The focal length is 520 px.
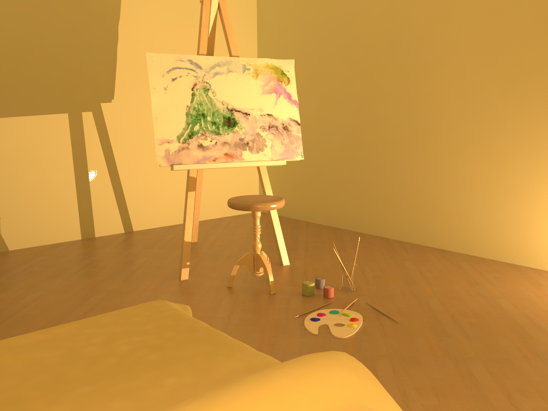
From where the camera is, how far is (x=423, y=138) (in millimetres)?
4140

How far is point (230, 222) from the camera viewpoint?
5.23 meters

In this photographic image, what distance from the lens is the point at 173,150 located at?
333cm

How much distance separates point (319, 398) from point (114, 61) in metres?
4.10

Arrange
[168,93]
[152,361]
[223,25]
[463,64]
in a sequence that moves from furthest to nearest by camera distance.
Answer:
[463,64] → [223,25] → [168,93] → [152,361]

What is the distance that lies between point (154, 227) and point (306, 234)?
1.47 m

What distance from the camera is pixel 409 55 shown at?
4.15m

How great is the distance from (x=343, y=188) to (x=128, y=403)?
3.88 metres

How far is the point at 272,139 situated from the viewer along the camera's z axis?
3.63 meters

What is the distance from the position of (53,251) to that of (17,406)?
10.6 feet

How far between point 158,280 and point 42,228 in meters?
1.53

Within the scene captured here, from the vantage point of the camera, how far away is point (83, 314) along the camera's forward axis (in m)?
2.80

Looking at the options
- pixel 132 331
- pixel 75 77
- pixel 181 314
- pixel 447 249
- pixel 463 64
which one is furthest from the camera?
pixel 75 77

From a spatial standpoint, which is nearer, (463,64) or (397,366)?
(397,366)

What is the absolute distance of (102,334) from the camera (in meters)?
1.49

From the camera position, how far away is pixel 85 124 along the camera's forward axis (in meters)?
4.45

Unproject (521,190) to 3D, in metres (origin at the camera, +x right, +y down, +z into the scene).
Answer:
(1.71, -0.11, 3.60)

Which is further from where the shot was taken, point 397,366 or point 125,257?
point 125,257

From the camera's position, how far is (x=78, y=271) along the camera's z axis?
3576 mm

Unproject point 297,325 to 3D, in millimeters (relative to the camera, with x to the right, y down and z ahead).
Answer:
(120, 606, 2625)

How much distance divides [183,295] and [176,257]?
886 mm

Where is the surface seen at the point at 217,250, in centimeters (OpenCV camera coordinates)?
(-45, 36, 412)

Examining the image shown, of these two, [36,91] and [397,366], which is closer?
[397,366]
